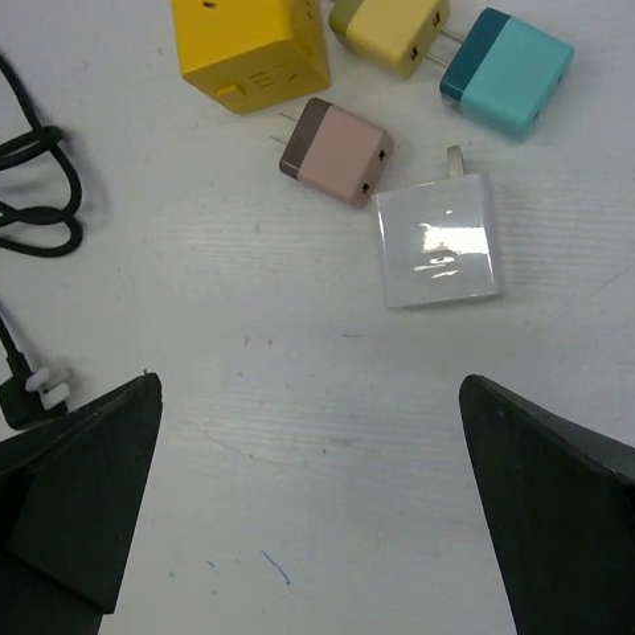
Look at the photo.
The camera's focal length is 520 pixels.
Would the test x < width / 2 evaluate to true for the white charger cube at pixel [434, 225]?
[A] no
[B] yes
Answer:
[A]
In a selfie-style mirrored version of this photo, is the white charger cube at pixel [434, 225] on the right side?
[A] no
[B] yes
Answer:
[A]
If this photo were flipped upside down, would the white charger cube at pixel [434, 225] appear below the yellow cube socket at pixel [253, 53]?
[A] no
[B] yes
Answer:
[A]
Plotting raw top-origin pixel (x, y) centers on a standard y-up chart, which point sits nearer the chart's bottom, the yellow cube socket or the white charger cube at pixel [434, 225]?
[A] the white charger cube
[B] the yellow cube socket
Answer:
[B]
